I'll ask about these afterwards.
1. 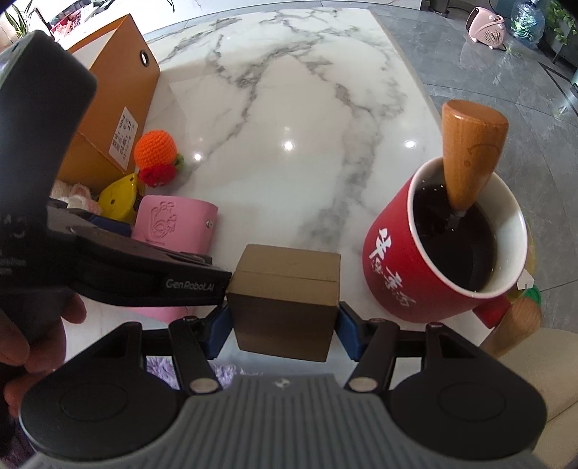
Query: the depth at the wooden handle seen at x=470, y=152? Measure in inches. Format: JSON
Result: {"value_in": 3.7}
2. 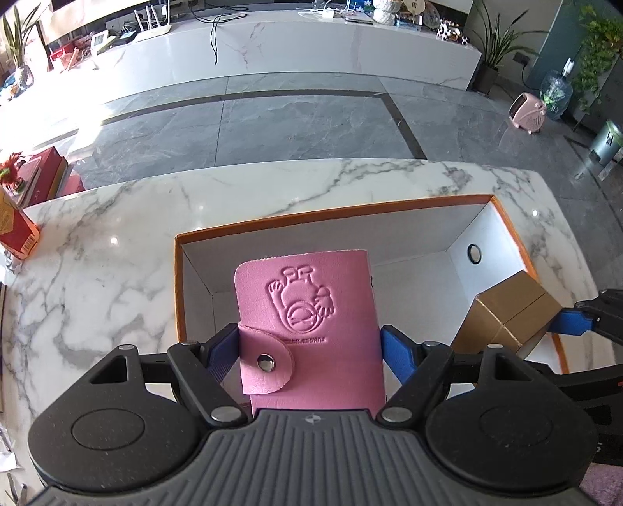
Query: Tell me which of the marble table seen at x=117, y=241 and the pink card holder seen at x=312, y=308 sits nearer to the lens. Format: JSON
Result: {"value": "pink card holder"}
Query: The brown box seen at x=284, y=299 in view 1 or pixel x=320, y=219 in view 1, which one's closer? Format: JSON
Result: {"value": "brown box seen at x=284, y=299 in view 1"}
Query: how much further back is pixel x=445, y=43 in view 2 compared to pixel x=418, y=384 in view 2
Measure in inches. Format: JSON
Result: {"value_in": 39.5}
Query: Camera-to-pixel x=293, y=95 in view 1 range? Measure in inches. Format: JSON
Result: {"value_in": 10.6}
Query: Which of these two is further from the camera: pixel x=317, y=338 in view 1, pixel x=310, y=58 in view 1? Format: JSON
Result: {"value": "pixel x=310, y=58 in view 1"}
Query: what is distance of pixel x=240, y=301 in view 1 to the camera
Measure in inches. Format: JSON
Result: {"value_in": 4.5}
